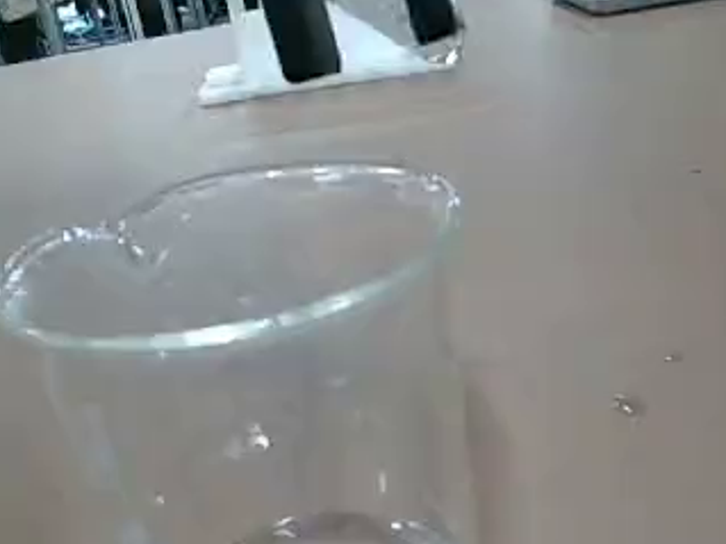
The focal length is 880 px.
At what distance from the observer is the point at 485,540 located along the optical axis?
0.698 feet

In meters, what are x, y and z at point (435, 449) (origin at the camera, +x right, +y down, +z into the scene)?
(0.020, 0.050, 0.242)

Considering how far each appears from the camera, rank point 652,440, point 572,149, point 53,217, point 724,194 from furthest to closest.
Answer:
1. point 53,217
2. point 572,149
3. point 724,194
4. point 652,440

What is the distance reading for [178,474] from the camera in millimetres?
172

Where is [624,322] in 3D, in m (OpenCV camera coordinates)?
(0.091, 0.018, 0.307)

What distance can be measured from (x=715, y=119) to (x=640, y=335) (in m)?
0.266

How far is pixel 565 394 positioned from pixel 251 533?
0.121 metres

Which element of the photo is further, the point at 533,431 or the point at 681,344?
the point at 681,344

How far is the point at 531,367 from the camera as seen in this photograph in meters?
0.288

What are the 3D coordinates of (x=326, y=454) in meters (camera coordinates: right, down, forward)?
(-0.009, 0.043, 0.206)

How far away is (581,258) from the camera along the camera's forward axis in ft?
1.197

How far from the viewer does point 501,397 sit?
274 millimetres

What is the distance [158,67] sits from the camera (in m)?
1.032

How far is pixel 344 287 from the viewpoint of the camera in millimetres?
180

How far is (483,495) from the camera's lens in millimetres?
230

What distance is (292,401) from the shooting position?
0.180 m

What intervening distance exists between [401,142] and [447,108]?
0.265 ft

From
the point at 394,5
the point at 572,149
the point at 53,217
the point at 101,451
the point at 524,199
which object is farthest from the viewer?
the point at 53,217

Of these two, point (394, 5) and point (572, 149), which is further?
point (572, 149)

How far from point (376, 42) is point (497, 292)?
1.530 ft

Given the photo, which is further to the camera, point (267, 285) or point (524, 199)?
point (524, 199)

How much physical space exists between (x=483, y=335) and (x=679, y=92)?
1.110ft

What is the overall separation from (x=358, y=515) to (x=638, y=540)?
0.223 feet
